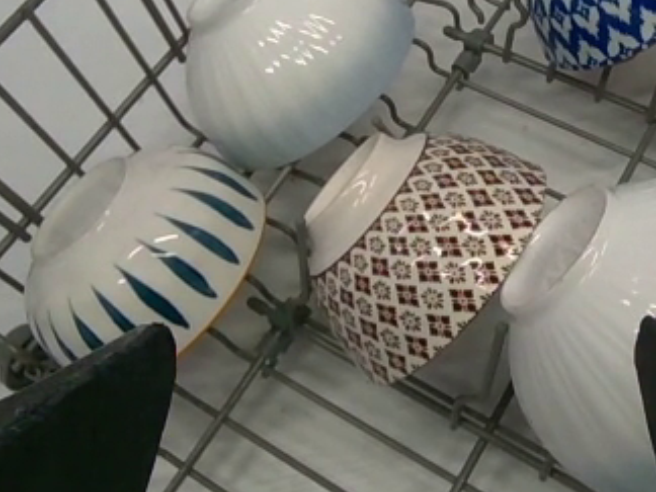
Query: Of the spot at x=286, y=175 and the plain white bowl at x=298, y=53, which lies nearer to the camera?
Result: The plain white bowl at x=298, y=53.
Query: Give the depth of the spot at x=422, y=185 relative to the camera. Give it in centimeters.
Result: It's about 26.0 cm away.
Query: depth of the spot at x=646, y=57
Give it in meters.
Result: Its depth is about 0.409 m.
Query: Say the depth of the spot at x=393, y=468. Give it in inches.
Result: About 14.1 in from the camera.
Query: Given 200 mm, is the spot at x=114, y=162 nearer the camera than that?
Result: Nope.
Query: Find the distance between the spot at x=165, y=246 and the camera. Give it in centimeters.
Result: Roughly 29.4 cm from the viewpoint.
